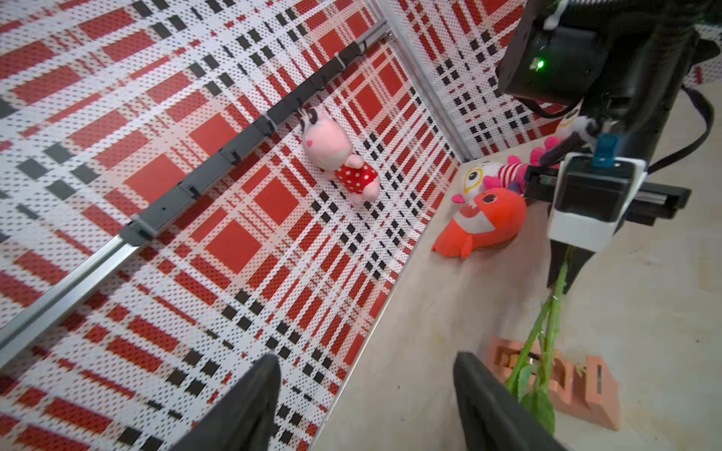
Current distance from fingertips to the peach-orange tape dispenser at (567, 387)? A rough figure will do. 30 cm.
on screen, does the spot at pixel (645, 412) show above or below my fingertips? Below.
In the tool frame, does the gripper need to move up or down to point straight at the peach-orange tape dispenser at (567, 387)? Down.
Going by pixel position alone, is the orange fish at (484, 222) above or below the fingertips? Above.
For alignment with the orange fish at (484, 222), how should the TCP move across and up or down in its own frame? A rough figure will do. Right by 22 cm, down by 12 cm.
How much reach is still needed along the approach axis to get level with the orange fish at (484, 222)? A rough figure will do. 35 cm.
